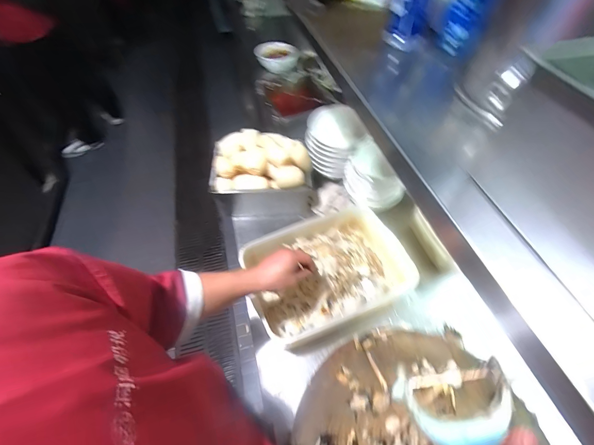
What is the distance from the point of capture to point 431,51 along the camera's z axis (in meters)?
0.52

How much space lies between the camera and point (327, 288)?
2.305ft

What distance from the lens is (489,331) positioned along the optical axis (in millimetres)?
772

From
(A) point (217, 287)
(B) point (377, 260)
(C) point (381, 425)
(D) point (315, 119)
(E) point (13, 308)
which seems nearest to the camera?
(E) point (13, 308)

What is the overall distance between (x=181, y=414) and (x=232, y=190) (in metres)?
0.65

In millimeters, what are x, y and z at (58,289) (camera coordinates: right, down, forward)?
(-197, 55, 247)

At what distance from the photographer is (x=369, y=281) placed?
753mm

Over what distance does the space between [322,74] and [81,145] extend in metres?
2.06

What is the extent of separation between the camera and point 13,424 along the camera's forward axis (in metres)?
0.17

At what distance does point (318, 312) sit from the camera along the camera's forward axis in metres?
0.68

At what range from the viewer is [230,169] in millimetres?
886

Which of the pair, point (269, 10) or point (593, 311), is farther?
point (269, 10)

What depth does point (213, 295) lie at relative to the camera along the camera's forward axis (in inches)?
19.93

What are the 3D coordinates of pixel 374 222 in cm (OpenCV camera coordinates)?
(21.5, 0.1, 83.0)

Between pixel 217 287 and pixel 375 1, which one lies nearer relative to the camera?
pixel 217 287

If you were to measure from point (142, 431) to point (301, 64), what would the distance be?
1.63 meters

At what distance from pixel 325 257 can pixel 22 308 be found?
1.937 feet

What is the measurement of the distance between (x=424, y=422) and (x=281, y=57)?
5.287 feet

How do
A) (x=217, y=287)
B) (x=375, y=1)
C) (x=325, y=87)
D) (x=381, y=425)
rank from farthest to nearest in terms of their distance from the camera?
(x=325, y=87)
(x=375, y=1)
(x=381, y=425)
(x=217, y=287)

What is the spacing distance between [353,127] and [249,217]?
461mm

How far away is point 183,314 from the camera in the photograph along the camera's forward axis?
18.56 inches

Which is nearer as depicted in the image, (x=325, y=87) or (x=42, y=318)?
(x=42, y=318)

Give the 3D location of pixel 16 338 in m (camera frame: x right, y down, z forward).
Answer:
(-0.191, 0.079, 0.204)
